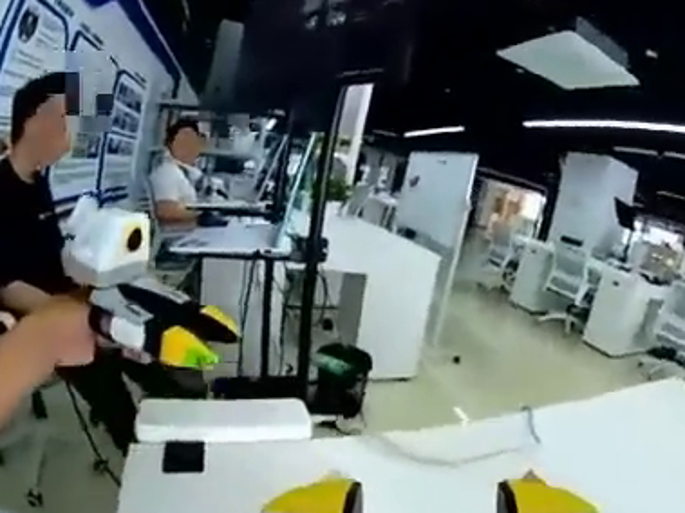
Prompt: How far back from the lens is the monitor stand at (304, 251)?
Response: 0.946m.

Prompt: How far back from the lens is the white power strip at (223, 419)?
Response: 0.419m.

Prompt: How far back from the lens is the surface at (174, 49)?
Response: 4.006m.

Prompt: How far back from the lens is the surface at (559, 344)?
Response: 3.020m.

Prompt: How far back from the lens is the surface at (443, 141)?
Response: 4.992m.

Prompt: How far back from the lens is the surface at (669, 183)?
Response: 4.119m.

